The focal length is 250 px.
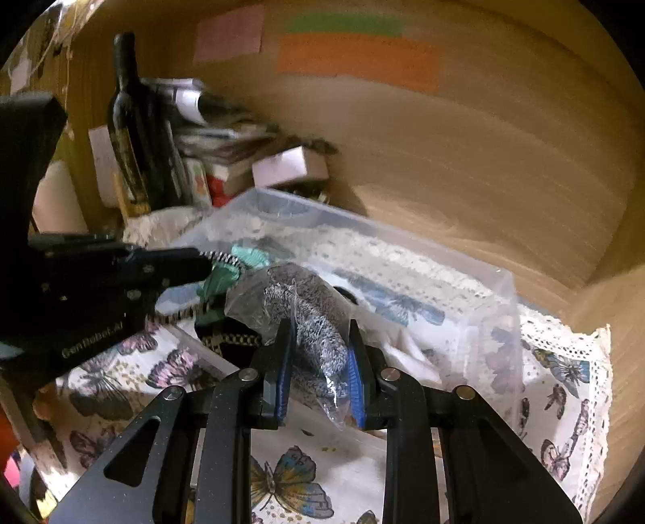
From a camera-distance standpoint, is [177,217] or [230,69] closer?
[177,217]

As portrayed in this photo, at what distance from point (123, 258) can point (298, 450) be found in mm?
162

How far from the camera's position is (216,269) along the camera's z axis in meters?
0.154

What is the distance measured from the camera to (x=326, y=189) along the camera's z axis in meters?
0.319

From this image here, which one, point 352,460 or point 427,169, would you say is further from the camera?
point 427,169

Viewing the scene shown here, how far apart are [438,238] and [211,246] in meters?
0.275

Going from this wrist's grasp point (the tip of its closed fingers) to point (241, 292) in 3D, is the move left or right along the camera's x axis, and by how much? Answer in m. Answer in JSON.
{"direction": "left", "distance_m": 0.041}

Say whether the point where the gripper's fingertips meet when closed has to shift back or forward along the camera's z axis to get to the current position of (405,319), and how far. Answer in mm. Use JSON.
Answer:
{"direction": "forward", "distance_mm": 90}

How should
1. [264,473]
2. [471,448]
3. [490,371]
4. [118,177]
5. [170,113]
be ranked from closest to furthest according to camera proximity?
1. [471,448]
2. [264,473]
3. [490,371]
4. [170,113]
5. [118,177]

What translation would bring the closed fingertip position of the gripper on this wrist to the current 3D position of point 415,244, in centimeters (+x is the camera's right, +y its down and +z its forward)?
(7.9, -5.5, 6.2)

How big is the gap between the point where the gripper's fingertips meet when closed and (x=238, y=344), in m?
0.063

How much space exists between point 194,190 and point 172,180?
35mm

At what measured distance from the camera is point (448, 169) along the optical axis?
0.816ft

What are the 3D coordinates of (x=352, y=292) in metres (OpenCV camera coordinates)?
(0.035, 0.025, 0.242)

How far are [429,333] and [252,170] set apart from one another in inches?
10.50

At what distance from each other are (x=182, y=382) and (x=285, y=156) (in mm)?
247

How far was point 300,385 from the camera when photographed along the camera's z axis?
0.341 feet

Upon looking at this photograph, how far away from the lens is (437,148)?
0.240 meters

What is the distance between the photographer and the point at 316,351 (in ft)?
0.350

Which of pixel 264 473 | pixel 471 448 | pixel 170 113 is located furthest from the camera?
pixel 170 113

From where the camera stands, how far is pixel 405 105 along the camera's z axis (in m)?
0.226

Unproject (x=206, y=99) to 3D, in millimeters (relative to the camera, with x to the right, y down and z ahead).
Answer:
(-125, -191, 215)

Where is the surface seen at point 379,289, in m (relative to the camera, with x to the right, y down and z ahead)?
(0.063, 0.022, 0.244)

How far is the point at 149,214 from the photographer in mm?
233

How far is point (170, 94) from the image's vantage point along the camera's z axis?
20.0cm

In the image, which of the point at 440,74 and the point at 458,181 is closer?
the point at 440,74

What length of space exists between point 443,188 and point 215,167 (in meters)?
0.277
